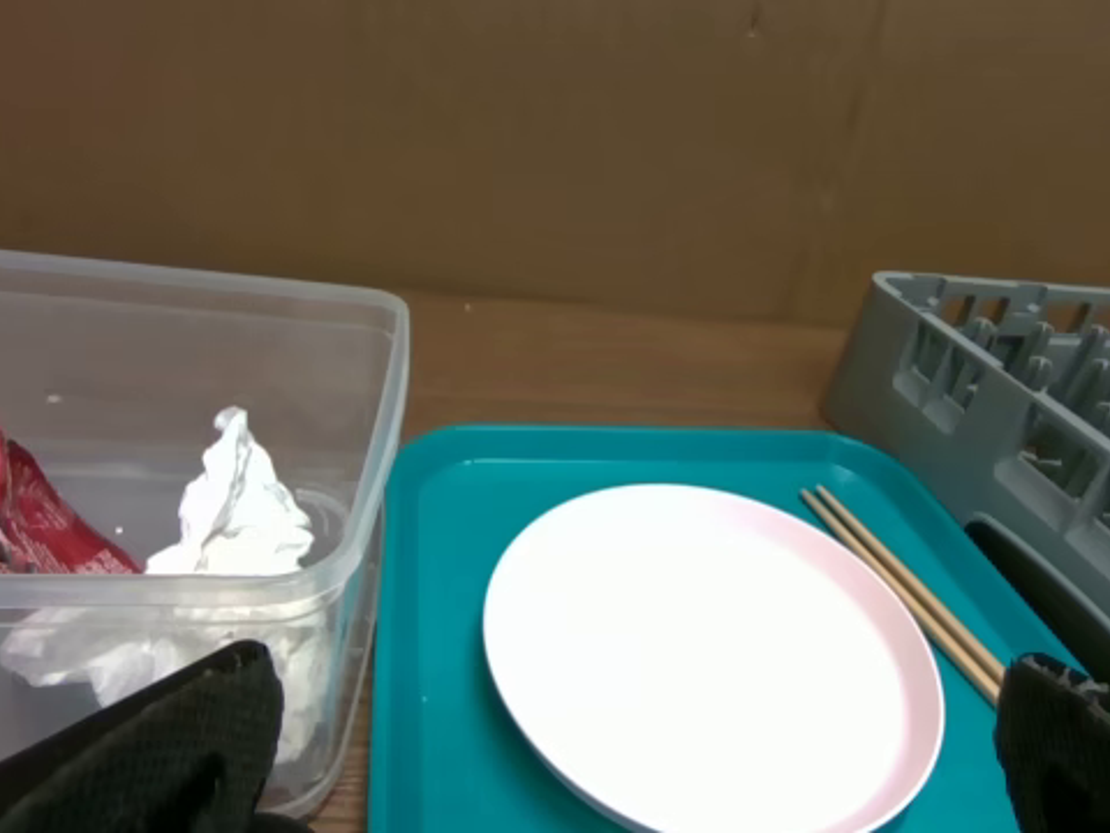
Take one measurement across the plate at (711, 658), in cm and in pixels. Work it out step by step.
Real size ~ 18.0 cm
Opposite edges: (489, 658), (933, 658)
Apparent size = 933 - 489 = 444 px
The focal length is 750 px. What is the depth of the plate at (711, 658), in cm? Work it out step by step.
Depth = focal length * real size / apparent size = 750 * 18.0 / 444 = 30.4 cm
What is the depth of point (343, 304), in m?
0.316
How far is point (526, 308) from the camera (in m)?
0.600
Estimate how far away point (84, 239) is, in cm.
53.1
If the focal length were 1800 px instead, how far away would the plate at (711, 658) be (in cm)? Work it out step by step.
Depth = focal length * real size / apparent size = 1800 * 18.0 / 444 = 73.0 cm
